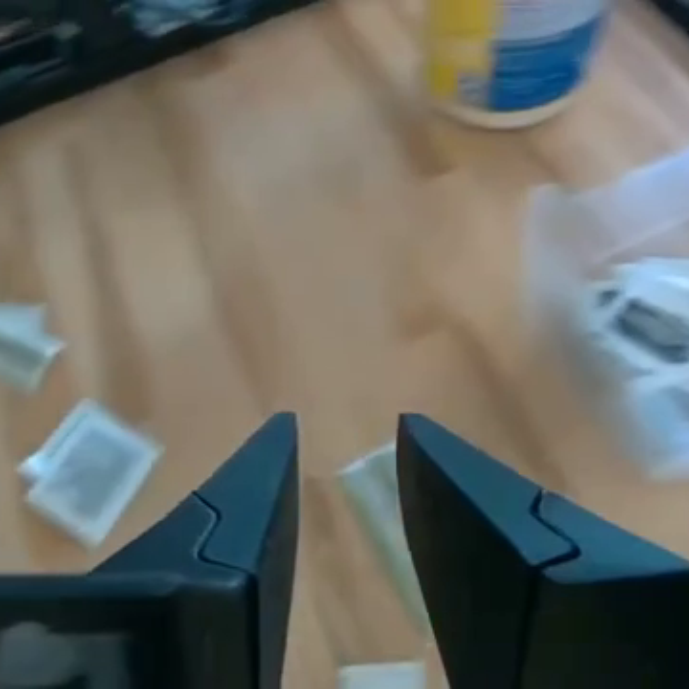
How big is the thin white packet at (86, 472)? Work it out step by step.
True size ≈ 5.9 cm
Endpoints: (54, 521), (121, 423)
Size in pixels = √((121 - 54)² + (521 - 423)²) = 119 px
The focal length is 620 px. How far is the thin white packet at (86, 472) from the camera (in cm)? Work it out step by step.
Distance = focal length · true size / size in pixels = 620 · 5.9 / 119 = 30.7 cm
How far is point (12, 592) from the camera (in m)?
0.03
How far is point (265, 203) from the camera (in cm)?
39.6
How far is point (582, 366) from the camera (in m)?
0.29
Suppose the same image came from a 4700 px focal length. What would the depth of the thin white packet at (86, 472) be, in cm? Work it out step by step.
Distance = focal length · true size / size in pixels = 4700 · 5.9 / 119 = 233.0 cm
